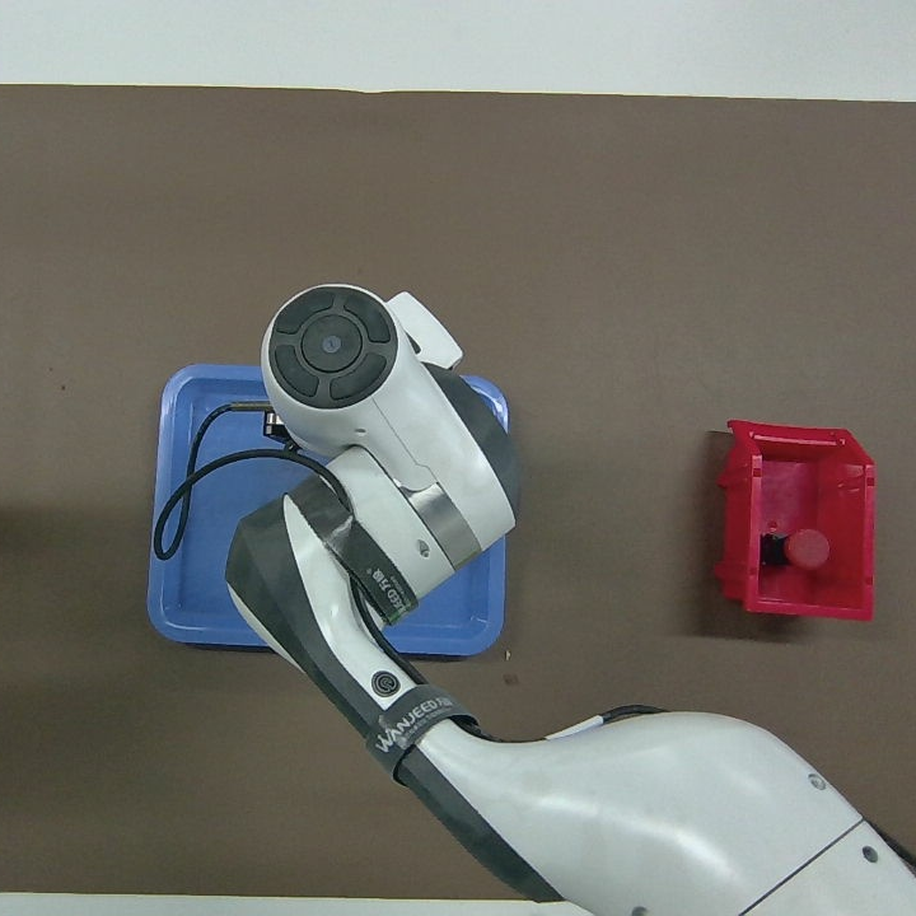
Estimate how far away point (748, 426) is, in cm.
83.6
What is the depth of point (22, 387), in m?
0.869
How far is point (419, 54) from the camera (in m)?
0.913
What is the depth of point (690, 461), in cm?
85.3
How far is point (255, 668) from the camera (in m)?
0.838
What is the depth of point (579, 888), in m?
0.369
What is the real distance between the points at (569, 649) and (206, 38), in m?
0.722
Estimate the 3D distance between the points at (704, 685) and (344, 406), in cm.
57.8
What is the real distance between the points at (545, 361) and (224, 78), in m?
0.441
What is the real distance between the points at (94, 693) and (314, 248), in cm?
48.9
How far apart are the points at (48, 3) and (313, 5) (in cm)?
27.8
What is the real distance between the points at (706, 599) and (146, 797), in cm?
56.6
